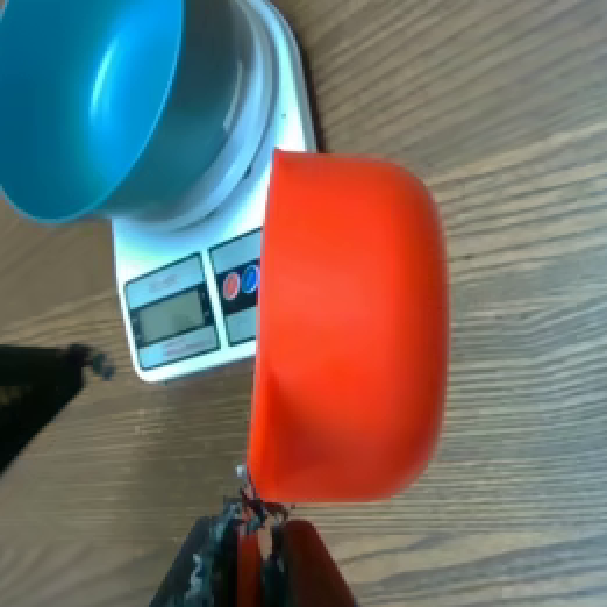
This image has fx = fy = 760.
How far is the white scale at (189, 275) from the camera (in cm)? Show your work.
Physical size ~ 22.2 cm
Edge pixels: (155, 380), (268, 4)
Apparent size = sqrt((268 - 155)**2 + (380 - 4)**2) = 393 px
Distance = focal length * physical size / apparent size = 760 * 22.2 / 393 = 42.9 cm
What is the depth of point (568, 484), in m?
0.30
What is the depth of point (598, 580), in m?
0.29
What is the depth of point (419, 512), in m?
0.34
